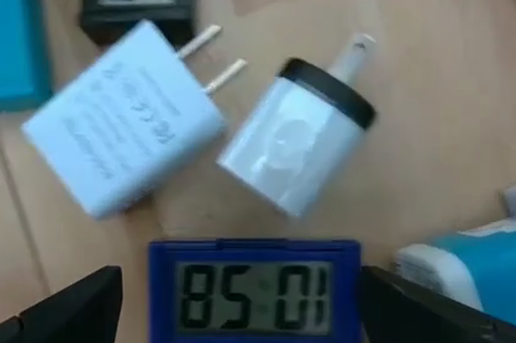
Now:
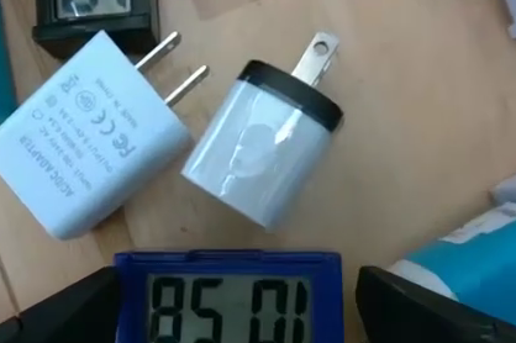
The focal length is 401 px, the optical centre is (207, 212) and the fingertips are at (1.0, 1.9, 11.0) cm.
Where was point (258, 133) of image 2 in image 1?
[294, 128]
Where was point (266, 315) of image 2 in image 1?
[291, 297]
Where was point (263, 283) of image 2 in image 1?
[289, 268]
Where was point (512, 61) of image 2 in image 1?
out of view
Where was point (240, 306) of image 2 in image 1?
[267, 290]
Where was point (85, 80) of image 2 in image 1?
[129, 68]
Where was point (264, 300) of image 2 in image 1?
[290, 284]
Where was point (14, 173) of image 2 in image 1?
[56, 154]
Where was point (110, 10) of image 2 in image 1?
[154, 0]
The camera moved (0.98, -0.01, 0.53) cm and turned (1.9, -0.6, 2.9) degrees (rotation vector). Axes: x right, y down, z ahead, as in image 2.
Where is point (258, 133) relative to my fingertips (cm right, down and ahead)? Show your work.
Match in image 1: (294, 128)
Lens distortion: small
Without the rotation = (294, 128) rotated by (-1.9, 0.6, -2.9) degrees = (294, 137)
Parallax in x = 294 − 258 = 36 px
Pixels from centre = 294 − 207 = 87 px
Depth = (focal length × move right − pixels from centre × move ahead) / parallax = (401 × 0.98 − 87 × 0.53) / 36 = (392.98 − 46.11) / 36 = 346.87 / 36 = 9.6 cm
Right of the camera = (x − centre x) × depth / focal length = (258 − 207) × 9.6 / 401 = 1.2 cm
Down from the camera = (y − centre y) × depth / focal length = (133 − 212) × 9.6 / 401 = -1.9 cm
From the fingertips = (right, down, depth) − fingertips = (1.2, -1.9, 9.6) − (1.0, 1.9, 11.0) = (0.2, -3.8, -1.4) cm
Is that point where the fingertips would close? no
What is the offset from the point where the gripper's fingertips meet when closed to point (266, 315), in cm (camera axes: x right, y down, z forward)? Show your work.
Match in image 1: (291, 297)
Lens distortion: small
Without the rotation = (291, 297) rotated by (-1.9, 0.6, -2.9) degrees = (301, 307)
Parallax in x = 301 − 266 = 35 px
Pixels from centre = 301 − 207 = 94 px
Depth = (focal length × move right − pixels from centre × move ahead) / parallax = (401 × 0.98 − 94 × 0.53) / 35 = (392.98 − 49.82) / 35 = 343.16 / 35 = 9.8 cm
Right of the camera = (x − centre x) × depth / focal length = (266 − 207) × 9.8 / 401 = 1.4 cm
Down from the camera = (y − centre y) × depth / focal length = (315 − 212) × 9.8 / 401 = 2.5 cm
From the fingertips = (right, down, depth) − fingertips = (1.4, 2.5, 9.8) − (1.0, 1.9, 11.0) = (0.4, 0.6, -1.2) cm
Is that point where the fingertips would close? yes
